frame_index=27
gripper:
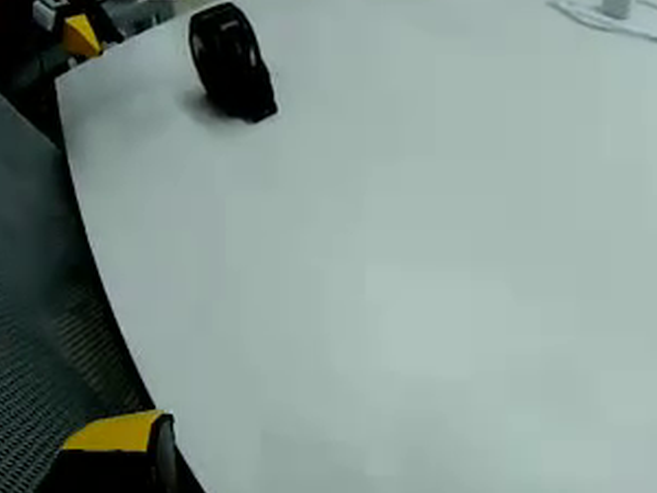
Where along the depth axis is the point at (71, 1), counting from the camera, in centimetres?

33.8 centimetres

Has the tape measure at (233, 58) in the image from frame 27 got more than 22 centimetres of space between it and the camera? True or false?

True

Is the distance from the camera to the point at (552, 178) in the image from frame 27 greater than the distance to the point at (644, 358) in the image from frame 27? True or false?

True

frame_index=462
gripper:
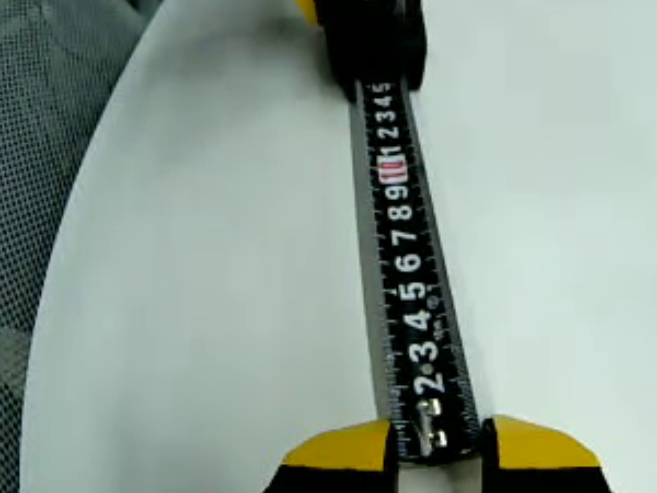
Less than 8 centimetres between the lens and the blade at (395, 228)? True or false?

False

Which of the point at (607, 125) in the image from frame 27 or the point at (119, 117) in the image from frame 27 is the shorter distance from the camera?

The point at (607, 125) in the image from frame 27

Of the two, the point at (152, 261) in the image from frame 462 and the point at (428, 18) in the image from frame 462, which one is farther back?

The point at (428, 18) in the image from frame 462

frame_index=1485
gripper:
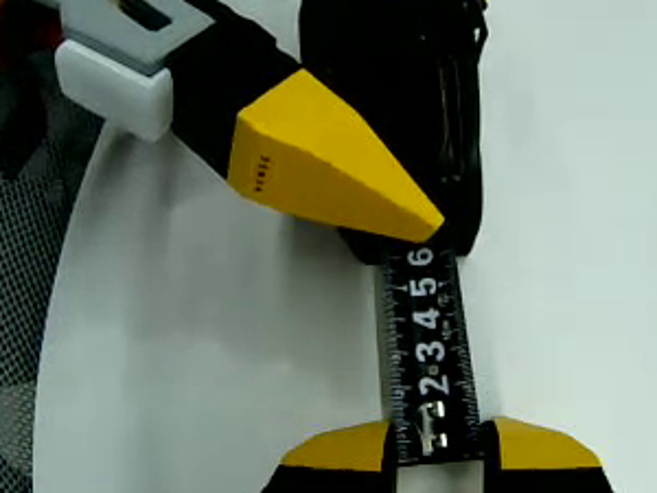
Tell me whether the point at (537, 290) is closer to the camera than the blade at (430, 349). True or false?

False

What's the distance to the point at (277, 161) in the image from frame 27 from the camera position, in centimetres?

32.6 centimetres

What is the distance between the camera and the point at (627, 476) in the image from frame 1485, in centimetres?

10.8 centimetres

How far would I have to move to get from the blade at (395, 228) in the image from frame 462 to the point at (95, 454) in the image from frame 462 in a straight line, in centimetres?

14.4 centimetres

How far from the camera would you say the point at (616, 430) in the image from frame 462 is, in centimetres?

11.6 centimetres

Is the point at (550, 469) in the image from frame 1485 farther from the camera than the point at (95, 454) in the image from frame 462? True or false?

False

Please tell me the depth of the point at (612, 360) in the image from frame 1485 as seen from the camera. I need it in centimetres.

12.5 centimetres

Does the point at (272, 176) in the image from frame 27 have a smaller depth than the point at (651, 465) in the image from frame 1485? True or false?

False

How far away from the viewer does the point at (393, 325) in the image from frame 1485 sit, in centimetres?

12.6 centimetres

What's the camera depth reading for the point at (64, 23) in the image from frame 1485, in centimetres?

9.4 centimetres

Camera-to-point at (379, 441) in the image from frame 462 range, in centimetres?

9.4 centimetres

